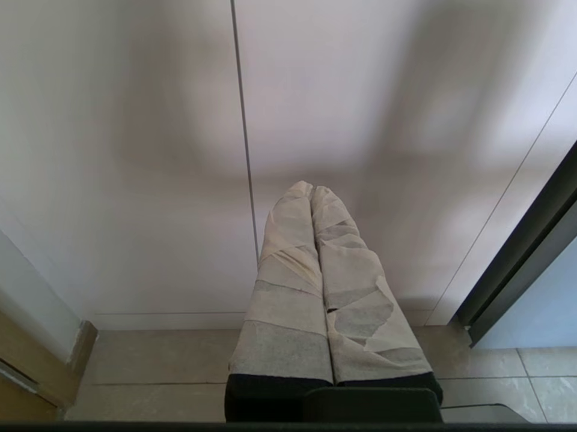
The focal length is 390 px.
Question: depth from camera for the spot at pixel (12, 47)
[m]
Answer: Roughly 0.46 meters.

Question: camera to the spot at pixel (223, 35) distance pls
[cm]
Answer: Roughly 47 centimeters.

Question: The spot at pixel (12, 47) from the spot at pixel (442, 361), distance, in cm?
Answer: Roughly 113 centimeters.

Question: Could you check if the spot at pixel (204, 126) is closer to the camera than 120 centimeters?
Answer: Yep.

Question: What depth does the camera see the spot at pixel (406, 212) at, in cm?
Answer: Roughly 74 centimeters.

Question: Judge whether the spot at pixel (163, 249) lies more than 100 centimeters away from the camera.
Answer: Nope.

